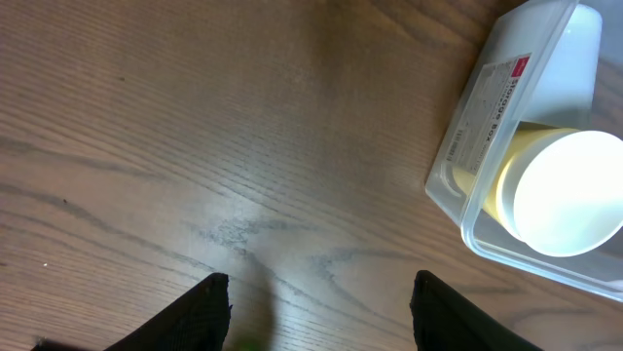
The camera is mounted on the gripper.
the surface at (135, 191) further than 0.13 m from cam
yes
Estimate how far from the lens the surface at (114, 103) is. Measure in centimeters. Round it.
26 cm
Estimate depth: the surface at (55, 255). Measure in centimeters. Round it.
29 cm
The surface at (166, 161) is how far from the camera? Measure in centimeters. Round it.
27 cm
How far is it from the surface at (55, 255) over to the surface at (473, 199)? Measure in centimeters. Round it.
35 cm
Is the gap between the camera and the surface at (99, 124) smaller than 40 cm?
yes
